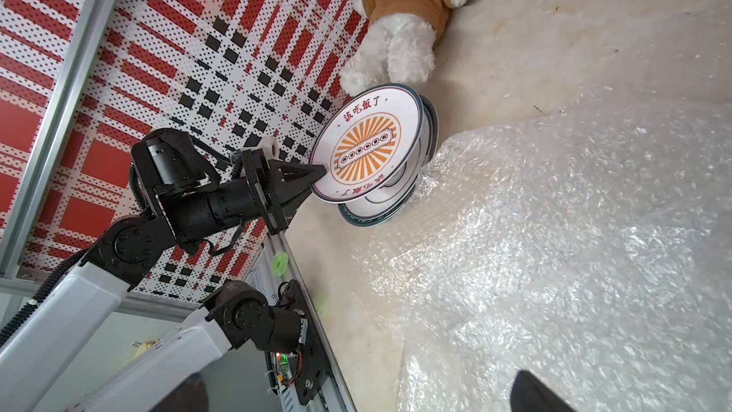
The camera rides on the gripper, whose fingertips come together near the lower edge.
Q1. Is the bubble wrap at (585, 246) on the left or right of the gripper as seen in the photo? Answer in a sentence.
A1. Horizontally, the bubble wrap at (585, 246) is offset from the gripper to the right.

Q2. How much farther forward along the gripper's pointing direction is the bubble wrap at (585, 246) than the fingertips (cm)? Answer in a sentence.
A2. Looking down the gripper's axis, the fingertips are behind the bubble wrap at (585, 246) by 14.9 cm.

